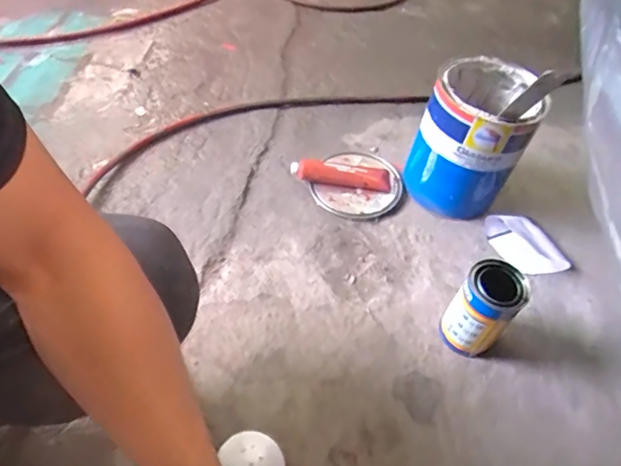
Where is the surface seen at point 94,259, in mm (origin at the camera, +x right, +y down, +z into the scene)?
(-142, 17, 322)

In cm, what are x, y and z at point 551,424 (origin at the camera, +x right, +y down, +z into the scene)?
(30.7, 24.4, 62.1)

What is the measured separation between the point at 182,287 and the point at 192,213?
0.350 meters

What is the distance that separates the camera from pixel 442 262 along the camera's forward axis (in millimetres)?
753

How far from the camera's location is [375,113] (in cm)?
95.7

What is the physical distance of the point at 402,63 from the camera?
1.030m

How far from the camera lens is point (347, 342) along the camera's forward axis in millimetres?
663

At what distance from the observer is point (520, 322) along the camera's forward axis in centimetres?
69.6

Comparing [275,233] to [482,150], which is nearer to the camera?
[482,150]

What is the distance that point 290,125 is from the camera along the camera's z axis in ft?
3.032

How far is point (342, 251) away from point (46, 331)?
1.574 ft

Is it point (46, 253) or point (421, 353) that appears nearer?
point (46, 253)

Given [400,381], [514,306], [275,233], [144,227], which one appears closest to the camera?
[144,227]

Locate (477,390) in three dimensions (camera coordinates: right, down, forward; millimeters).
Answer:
(219, 206, 640)

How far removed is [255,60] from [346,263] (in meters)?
0.524

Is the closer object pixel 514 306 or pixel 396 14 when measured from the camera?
pixel 514 306

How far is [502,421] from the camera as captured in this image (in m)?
0.619

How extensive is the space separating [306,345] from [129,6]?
885 millimetres

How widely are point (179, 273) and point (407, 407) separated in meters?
0.352

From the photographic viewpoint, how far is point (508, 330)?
691 millimetres

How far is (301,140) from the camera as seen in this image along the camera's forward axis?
90.5 cm

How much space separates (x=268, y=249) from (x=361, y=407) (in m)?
0.268

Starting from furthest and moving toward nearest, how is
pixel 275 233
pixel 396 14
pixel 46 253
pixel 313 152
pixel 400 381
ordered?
pixel 396 14 → pixel 313 152 → pixel 275 233 → pixel 400 381 → pixel 46 253
